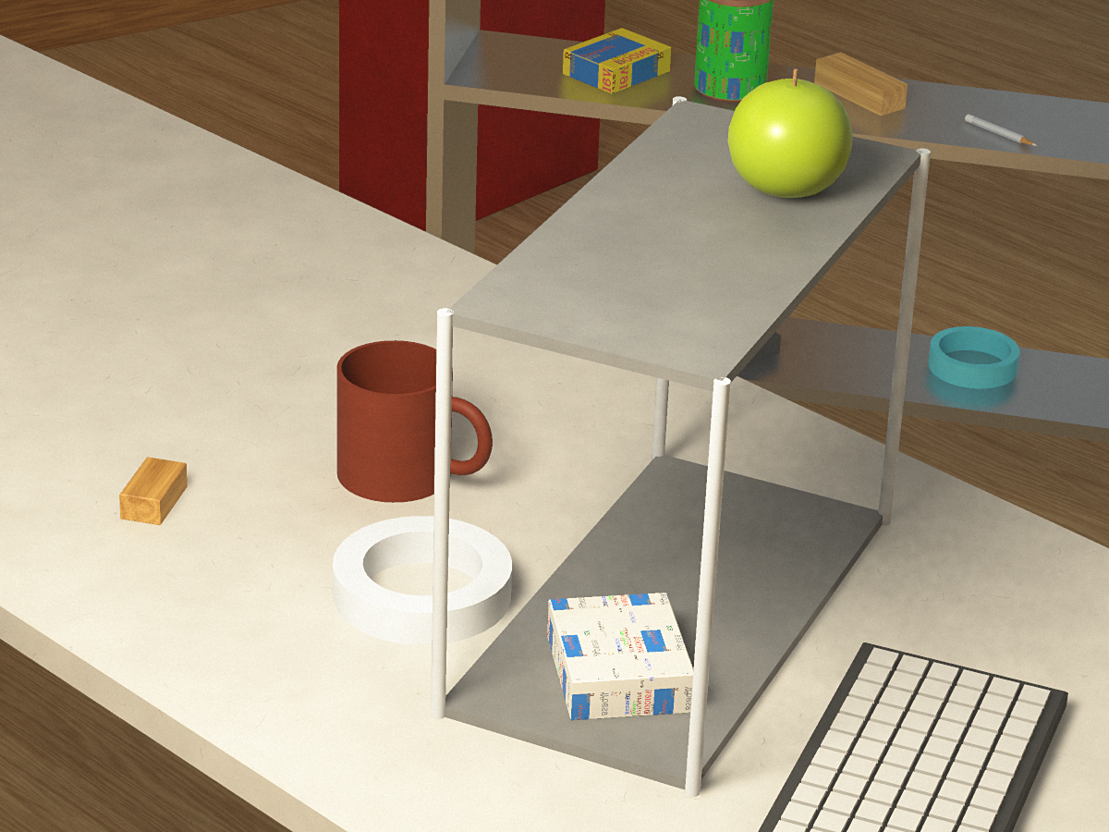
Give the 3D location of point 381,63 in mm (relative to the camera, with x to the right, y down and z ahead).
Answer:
(-234, -476, 3933)

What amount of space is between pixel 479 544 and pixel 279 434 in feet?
0.744

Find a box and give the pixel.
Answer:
(619,656)

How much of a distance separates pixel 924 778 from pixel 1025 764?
65 mm

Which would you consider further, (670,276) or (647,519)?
(647,519)

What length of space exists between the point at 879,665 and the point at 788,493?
219 millimetres

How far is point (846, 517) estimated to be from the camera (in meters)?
1.950

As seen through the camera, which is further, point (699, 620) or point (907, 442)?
point (907, 442)

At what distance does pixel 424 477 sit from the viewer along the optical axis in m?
1.959

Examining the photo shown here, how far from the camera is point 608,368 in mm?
2135

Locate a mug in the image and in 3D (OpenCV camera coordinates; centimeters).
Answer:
[395, 422], at (-10.6, 0.5, 193.0)

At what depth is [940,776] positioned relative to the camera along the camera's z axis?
1.687 metres

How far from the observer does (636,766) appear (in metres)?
1.702

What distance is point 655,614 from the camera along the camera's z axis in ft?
5.866

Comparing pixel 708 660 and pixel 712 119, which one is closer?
pixel 708 660

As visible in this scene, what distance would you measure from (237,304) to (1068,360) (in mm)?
1209

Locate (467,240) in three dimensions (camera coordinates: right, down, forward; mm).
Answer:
(-95, -191, 3180)

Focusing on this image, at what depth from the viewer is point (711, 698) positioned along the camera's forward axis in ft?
5.780

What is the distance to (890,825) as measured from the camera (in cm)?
164.5
